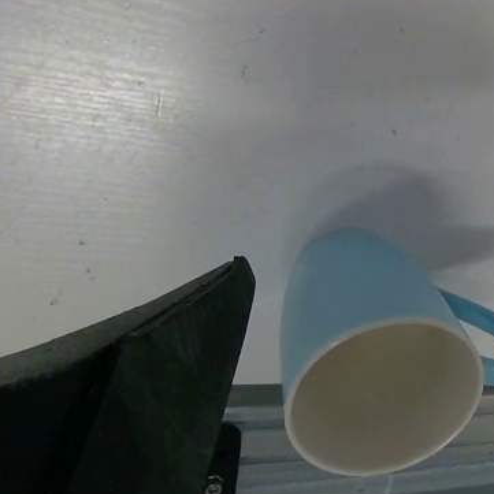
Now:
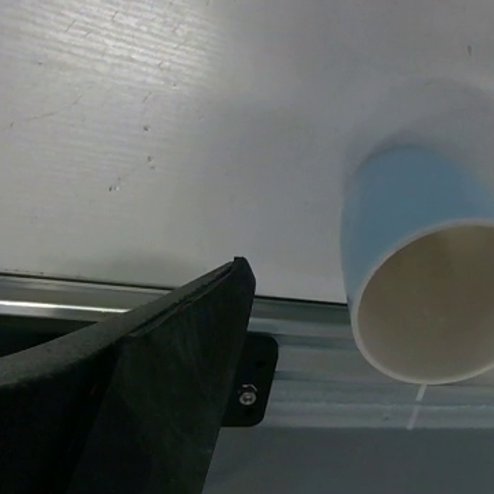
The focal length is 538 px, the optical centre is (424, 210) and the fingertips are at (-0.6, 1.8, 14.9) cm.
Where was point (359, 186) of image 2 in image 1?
[300, 272]
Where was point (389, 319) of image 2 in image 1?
[327, 415]
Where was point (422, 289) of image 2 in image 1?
[366, 373]
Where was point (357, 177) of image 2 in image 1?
[299, 263]
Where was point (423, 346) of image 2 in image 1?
[367, 436]
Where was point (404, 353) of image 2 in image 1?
[347, 446]
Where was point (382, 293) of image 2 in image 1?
[320, 386]
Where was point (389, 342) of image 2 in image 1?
[327, 440]
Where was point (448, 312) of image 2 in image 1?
[392, 396]
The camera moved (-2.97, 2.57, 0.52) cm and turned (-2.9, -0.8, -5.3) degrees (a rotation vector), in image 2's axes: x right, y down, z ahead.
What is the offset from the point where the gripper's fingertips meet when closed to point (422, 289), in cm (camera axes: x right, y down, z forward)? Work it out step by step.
Match in image 1: (366, 373)
Lens distortion: small
Corrected for the turn = (366, 373) rotated by (2.9, 0.8, 5.3) degrees = (361, 338)
Shift in x = 361 - 422 = -61 px
Pixels from centre = 361 - 424 = -63 px
Depth = (focal length · move right - pixels from centre · move ahead) / shift = (538 · (-2.97) - (-63) · 0.52) / (-61) = (-1597.86 - (-32.76)) / (-61) = -1565.1 / (-61) = 25.7 cm
Right of the camera = (x - centre x) · depth / focal length = (422 - 424) · 25.7 / 538 = -0.1 cm
Down from the camera = (y - centre y) · depth / focal length = (289 - 210) · 25.7 / 538 = 3.8 cm
From the fingertips = (right, down, depth) - fingertips = (-0.1, 3.8, 25.7) - (-0.6, 1.8, 14.9) = (0.5, 2.0, 10.8) cm
Between the fingers? no
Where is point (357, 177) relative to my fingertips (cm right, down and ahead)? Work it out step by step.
Match in image 1: (299, 263)
Lens distortion: small
Corrected for the turn = (299, 263) rotated by (2.9, 0.8, 5.3) degrees = (304, 224)
Shift in x = 304 - 357 = -53 px
Pixels from centre = 304 - 424 = -120 px
Depth = (focal length · move right - pixels from centre · move ahead) / shift = (538 · (-2.97) - (-120) · 0.52) / (-53) = (-1597.86 - (-62.4)) / (-53) = -1535.46 / (-53) = 29.0 cm
Right of the camera = (x - centre x) · depth / focal length = (357 - 424) · 29.0 / 538 = -3.6 cm
Down from the camera = (y - centre y) · depth / focal length = (177 - 210) · 29.0 / 538 = -1.8 cm
From the fingertips = (right, down, depth) - fingertips = (-3.6, -1.8, 29.0) - (-0.6, 1.8, 14.9) = (-3.0, -3.6, 14.1) cm
Between the fingers? no
